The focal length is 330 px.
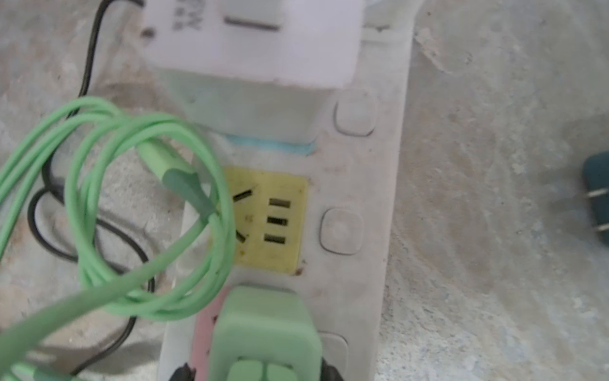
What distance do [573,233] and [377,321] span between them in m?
0.106

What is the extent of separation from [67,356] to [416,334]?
6.26 inches

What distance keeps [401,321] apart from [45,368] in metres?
0.161

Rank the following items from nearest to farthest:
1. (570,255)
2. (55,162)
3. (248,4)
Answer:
(248,4)
(55,162)
(570,255)

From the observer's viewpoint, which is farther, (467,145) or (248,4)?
(467,145)

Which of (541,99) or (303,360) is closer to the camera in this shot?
(303,360)

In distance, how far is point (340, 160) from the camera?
12.7 cm

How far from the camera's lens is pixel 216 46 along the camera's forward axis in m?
0.073

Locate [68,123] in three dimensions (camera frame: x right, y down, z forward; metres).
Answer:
(-0.110, -0.029, 0.138)

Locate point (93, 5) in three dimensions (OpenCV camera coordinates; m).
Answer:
(-0.108, -0.088, 0.154)

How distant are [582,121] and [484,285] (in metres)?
0.084

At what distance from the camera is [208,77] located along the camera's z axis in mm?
75

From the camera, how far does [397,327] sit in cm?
15.2

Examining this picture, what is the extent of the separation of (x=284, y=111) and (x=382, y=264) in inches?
2.57

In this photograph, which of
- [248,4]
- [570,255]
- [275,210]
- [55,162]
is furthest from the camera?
[570,255]

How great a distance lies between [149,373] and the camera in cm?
13.7

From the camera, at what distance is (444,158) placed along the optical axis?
16.3 cm

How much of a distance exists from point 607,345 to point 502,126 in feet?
0.323

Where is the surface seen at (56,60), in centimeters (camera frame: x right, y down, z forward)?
(-12.5, -6.1, 14.9)

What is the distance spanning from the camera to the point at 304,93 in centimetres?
8.0

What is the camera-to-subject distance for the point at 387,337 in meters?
0.151

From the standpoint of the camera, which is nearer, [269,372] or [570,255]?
[269,372]

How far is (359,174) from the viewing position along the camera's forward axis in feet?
0.416
